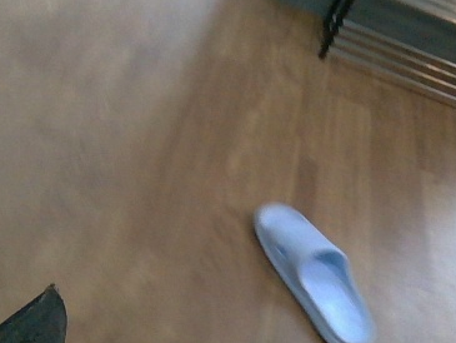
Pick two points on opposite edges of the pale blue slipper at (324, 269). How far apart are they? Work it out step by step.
Real size ≈ 9.4 cm
Opposite edges: (292, 291), (345, 256)
Apparent size = √((345 − 292)² + (291 − 256)²) = 64 px
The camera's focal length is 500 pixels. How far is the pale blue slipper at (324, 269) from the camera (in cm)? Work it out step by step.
Depth = focal length × real size / apparent size = 500 × 9.4 / 64 = 73.4 cm
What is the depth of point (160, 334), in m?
0.637
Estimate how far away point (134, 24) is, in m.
1.031
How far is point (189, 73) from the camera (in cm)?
99.0
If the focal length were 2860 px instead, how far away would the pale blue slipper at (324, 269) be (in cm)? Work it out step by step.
Depth = focal length × real size / apparent size = 2860 × 9.4 / 64 = 420.1 cm
